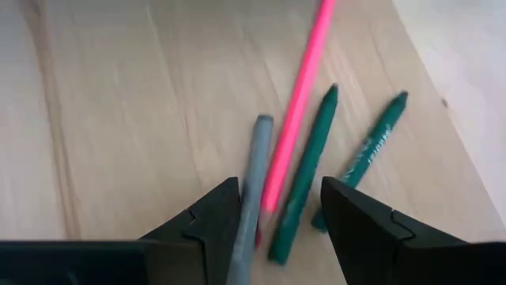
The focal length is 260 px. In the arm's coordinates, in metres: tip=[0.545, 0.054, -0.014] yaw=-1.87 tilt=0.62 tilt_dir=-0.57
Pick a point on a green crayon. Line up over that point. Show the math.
Green crayon: pixel (304, 186)
Where the gripper would land: (279, 188)
Offset right in the image ≈ 0.007 m
Offset up in the image ≈ 0.000 m
Image right, in the arm's axes = (cos(yaw), sin(yaw)) = (cos(-1.87), sin(-1.87)) = (-0.295, -0.956)
Image up, in the arm's axes = (-sin(yaw), cos(yaw)) = (0.956, -0.295)
Move = offset right * image right + offset up * image up = 0.007 * (-0.295, -0.956) + 0.000 * (0.956, -0.295) = (-0.002, -0.007) m
Goal = tip + move = (0.545, 0.054) + (-0.002, -0.007) = (0.543, 0.047) m
Distance to move = sqrt((-0.002)^2 + (-0.007)^2) = 0.007 m
Lined up before the move (within 0.02 m)? 0.007 < 0.02, so yes
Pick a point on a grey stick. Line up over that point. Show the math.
Grey stick: pixel (251, 186)
Where the gripper would land: (279, 188)
Offset right in the image ≈ -0.014 m
Offset up in the image ≈ 0.000 m
Image right, in the arm's axes = (cos(yaw), sin(yaw)) = (cos(-1.87), sin(-1.87)) = (-0.295, -0.956)
Image up, in the arm's axes = (-sin(yaw), cos(yaw)) = (0.956, -0.295)
Move = offset right * image right + offset up * image up = -0.014 * (-0.295, -0.956) + 0.000 * (0.956, -0.295) = (0.004, 0.013) m
Goal = tip + move = (0.545, 0.054) + (0.004, 0.013) = (0.549, 0.067) m
Distance to move = sqrt(0.004^2 + 0.013^2) = 0.014 m
Lined up before the move (within 0.02 m)? 0.014 < 0.02, so yes
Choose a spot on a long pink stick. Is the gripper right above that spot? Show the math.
Long pink stick: pixel (296, 104)
Where the gripper would land: (279, 188)
Offset right in the image ≈ 0.005 m
Offset up in the image ≈ 0.034 m
Image right, in the arm's axes = (cos(yaw), sin(yaw)) = (cos(-1.87), sin(-1.87)) = (-0.295, -0.956)
Image up, in the arm's axes = (-sin(yaw), cos(yaw)) = (0.956, -0.295)
Move = offset right * image right + offset up * image up = 0.005 * (-0.295, -0.956) + 0.034 * (0.956, -0.295) = (0.031, -0.015) m
Goal = tip + move = (0.545, 0.054) + (0.031, -0.015) = (0.576, 0.039) m
Distance to move = sqrt(0.031^2 + (-0.015)^2) = 0.034 m
Lined up (within 0.02 m)? 0.034 >= 0.02, so no
